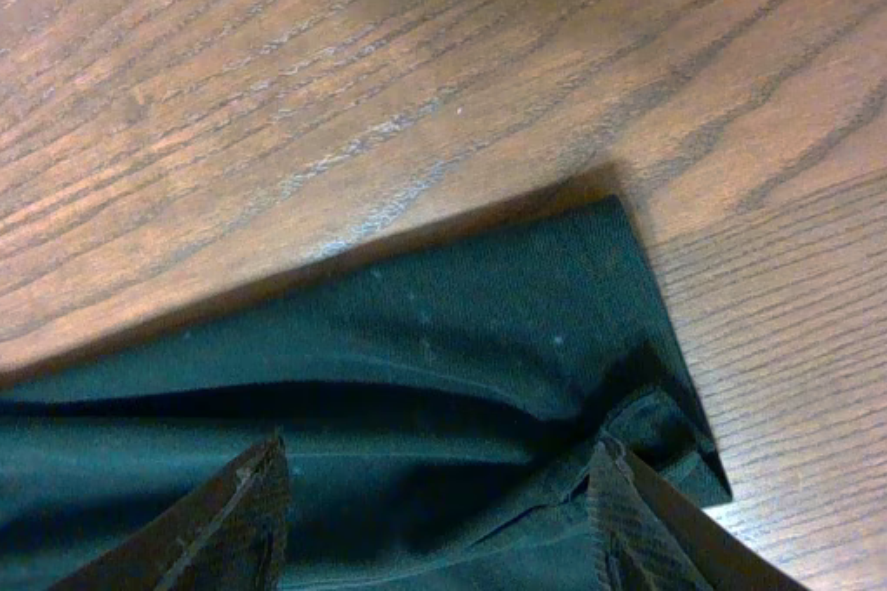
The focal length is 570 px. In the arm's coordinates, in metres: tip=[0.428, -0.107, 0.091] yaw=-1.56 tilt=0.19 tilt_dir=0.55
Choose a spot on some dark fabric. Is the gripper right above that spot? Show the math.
Dark fabric: pixel (439, 372)
Spot straight below the gripper: (470, 306)
Gap right in the picture ≈ -0.010 m
Gap up in the picture ≈ -0.025 m
Picture right, in the arm's axes = (cos(yaw), sin(yaw)) = (cos(-1.56), sin(-1.56)) = (0.011, -1.000)
Picture up, in the arm's axes = (-sin(yaw), cos(yaw)) = (1.000, 0.011)
Move = gap right × picture right + gap up × picture up = -0.010 × (0.011, -1.000) + (-0.025) × (1.000, 0.011) = (-0.025, 0.010) m
Target = tip + move = (0.428, -0.107) + (-0.025, 0.010) = (0.403, -0.097) m
Length of the move = √((-0.025)² + 0.010²) = 0.027 m
Lined up (within 0.02 m)? 0.027 ≥ 0.02, so no
